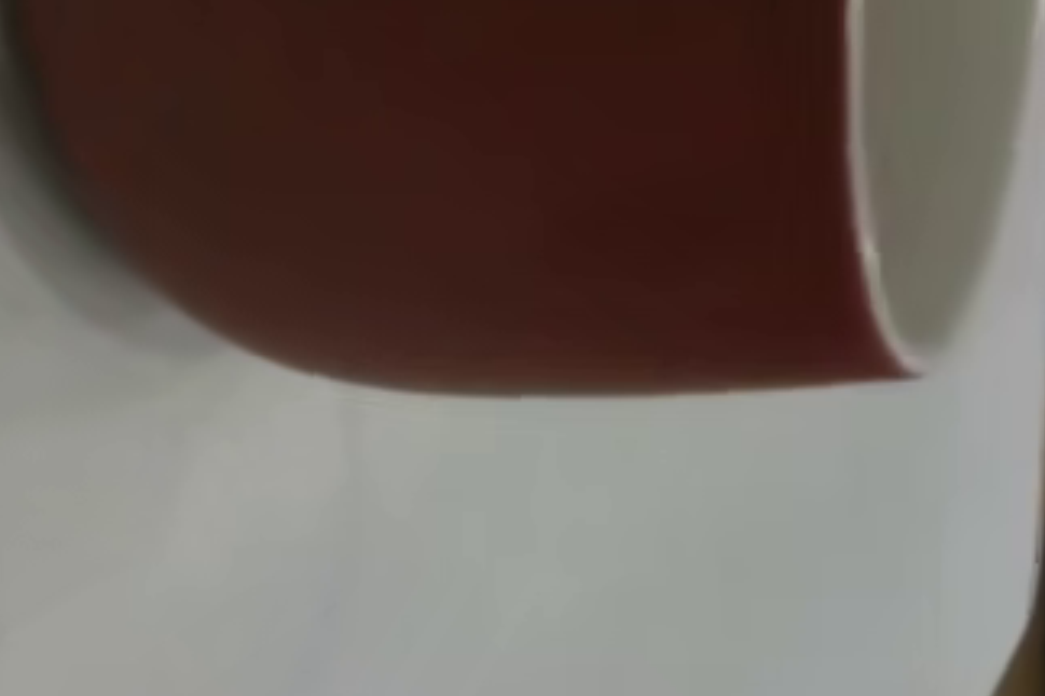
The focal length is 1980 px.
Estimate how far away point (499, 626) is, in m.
0.325
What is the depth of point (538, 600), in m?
0.337
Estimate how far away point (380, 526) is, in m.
0.284
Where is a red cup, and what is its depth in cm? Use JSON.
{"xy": [451, 56], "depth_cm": 17.1}
